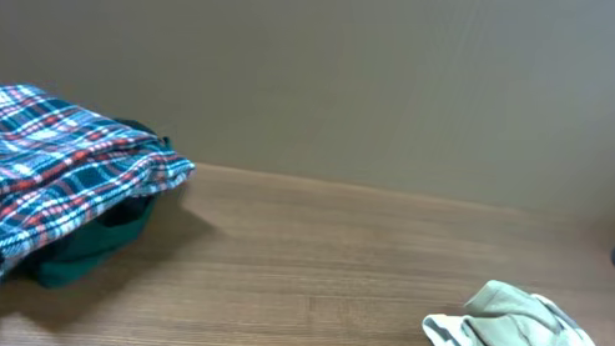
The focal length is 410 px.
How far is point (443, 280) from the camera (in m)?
0.463
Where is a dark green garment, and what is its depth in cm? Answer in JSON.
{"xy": [58, 264], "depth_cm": 32.5}
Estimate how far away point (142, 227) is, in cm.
39.7
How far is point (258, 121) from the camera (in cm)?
57.3
